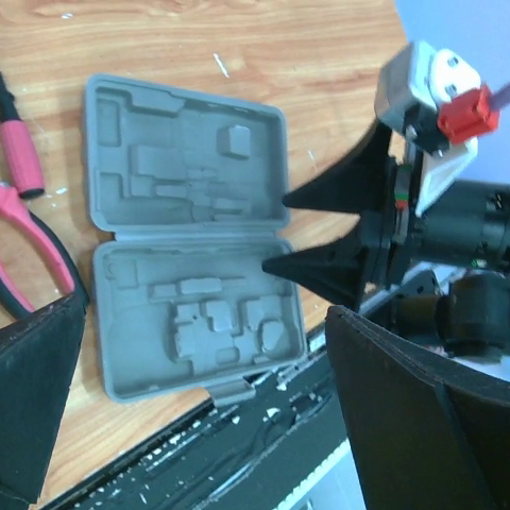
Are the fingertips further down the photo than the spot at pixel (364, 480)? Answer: no
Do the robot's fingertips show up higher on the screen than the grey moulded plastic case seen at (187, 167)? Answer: no
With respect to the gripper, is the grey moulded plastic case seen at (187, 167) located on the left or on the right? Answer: left
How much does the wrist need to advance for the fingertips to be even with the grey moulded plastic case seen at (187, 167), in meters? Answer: ~0.225 meters
